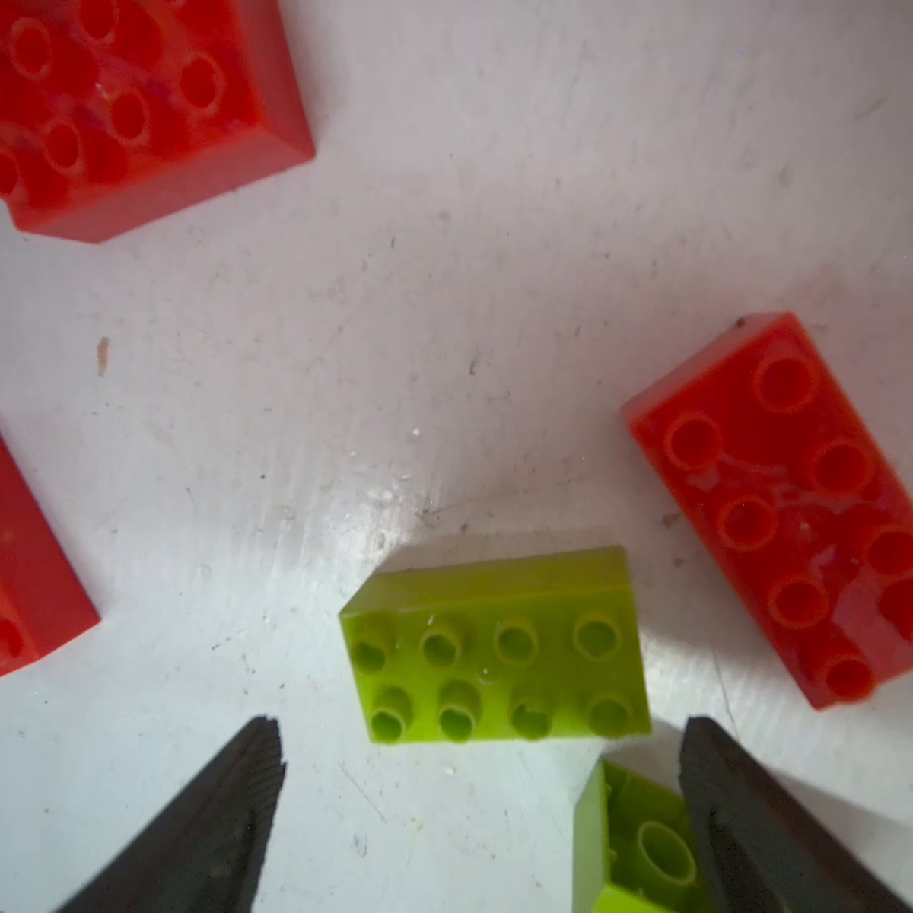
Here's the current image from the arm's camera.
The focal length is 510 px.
Input: Suppose the arm on whichever side of the frame is closer handles the red lego located at (x=754, y=439). Is that the left-side arm?
Output: No.
Input: Suppose the photo is turned upside down. Does the red lego located at (x=754, y=439) end up nearer the bottom than the lime green brick located at (x=495, y=648)?
Output: Yes.
Input: Suppose wrapping paper unrolled sideways across the frame reached the lime green brick located at (x=495, y=648) first and the red lego located at (x=754, y=439) second. Which edge, right or left, did it start at?
Output: Left.
Input: Reading the photo row by row from the top, which of the lime green brick located at (x=495, y=648) or the red lego located at (x=754, y=439) would you reach first?
Output: The red lego.
